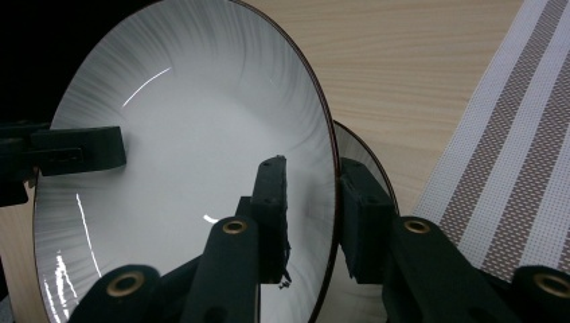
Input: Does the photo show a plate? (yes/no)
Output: yes
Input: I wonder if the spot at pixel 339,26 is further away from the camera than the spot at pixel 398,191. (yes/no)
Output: yes
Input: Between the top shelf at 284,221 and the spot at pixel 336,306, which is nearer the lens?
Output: not in the image
